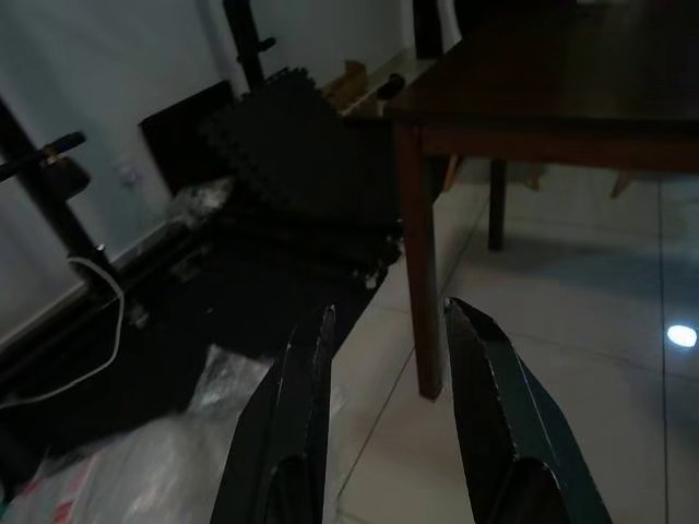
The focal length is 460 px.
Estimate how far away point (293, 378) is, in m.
0.081
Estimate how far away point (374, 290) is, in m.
1.352
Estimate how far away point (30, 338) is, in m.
1.219
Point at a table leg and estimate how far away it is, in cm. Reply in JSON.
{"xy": [416, 195], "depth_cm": 73.8}
